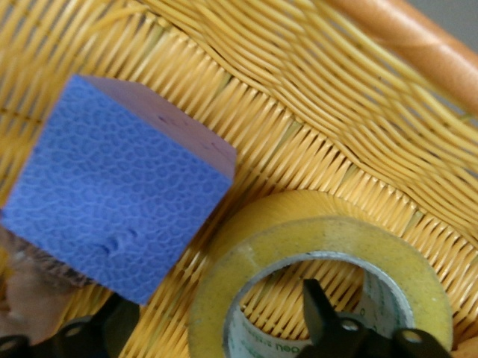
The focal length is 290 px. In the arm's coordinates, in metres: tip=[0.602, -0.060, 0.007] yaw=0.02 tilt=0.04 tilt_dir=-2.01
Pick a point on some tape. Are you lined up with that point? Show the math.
Tape: at (287, 227)
Where the gripper would land: (221, 285)
Offset right in the image ≈ 0.031 m
Offset up in the image ≈ 0.046 m
Image right, in the arm's axes = (cos(yaw), sin(yaw)) = (cos(0.02), sin(0.02)) = (1.000, 0.020)
Image up, in the arm's axes = (-sin(yaw), cos(yaw)) = (-0.020, 1.000)
Move = offset right * image right + offset up * image up = 0.031 * (1.000, 0.020) + 0.046 * (-0.020, 1.000) = (0.030, 0.047) m
Target = tip + move = (0.602, -0.060) + (0.030, 0.047) = (0.632, -0.013) m
Distance to move = sqrt(0.030^2 + 0.047^2) = 0.056 m
Lined up (within 0.02 m)? 0.056 >= 0.02, so no
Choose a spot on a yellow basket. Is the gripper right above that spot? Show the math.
Yellow basket: at (299, 82)
Where the gripper would land: (221, 285)
Offset right in the image ≈ 0.037 m
Offset up in the image ≈ 0.106 m
Image right, in the arm's axes = (cos(yaw), sin(yaw)) = (cos(0.02), sin(0.02)) = (1.000, 0.020)
Image up, in the arm's axes = (-sin(yaw), cos(yaw)) = (-0.020, 1.000)
Move = offset right * image right + offset up * image up = 0.037 * (1.000, 0.020) + 0.106 * (-0.020, 1.000) = (0.035, 0.107) m
Target = tip + move = (0.602, -0.060) + (0.035, 0.107) = (0.637, 0.047) m
Distance to move = sqrt(0.035^2 + 0.107^2) = 0.113 m
Lined up (within 0.02 m)? 0.113 >= 0.02, so no
